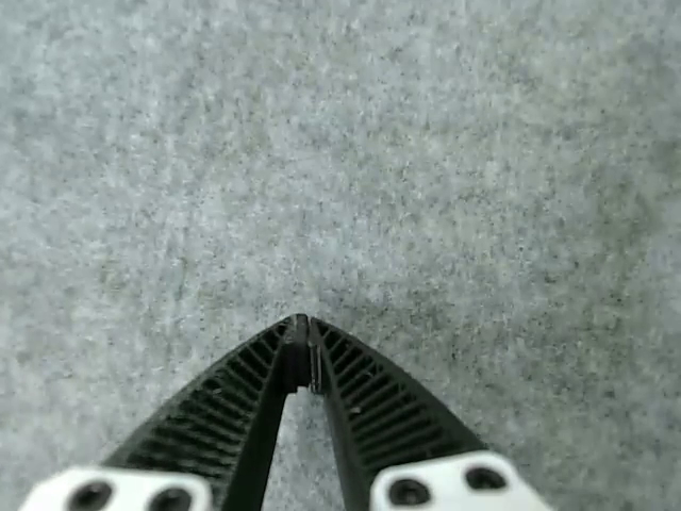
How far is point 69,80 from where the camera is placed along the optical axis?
0.477 ft

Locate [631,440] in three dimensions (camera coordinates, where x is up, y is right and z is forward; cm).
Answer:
(-4.7, 7.5, 12.0)

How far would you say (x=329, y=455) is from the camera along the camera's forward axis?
12.9 centimetres

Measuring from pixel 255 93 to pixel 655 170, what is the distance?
0.350ft

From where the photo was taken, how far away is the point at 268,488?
5.11 inches

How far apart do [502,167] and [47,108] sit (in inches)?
5.23

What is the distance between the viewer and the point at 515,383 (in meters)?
0.124

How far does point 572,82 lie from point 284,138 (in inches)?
3.03

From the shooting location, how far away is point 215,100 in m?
0.139

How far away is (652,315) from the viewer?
0.122 m

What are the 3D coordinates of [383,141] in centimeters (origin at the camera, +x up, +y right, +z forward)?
(3.0, 1.5, 13.1)

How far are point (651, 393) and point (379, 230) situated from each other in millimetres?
79

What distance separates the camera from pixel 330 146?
0.437ft

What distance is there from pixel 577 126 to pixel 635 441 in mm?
80

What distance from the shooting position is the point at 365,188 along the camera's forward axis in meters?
0.131

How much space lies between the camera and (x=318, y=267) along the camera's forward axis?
0.431ft

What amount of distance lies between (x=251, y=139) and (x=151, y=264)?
45mm

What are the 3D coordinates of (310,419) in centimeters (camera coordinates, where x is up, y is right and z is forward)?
(-4.6, -0.5, 13.1)
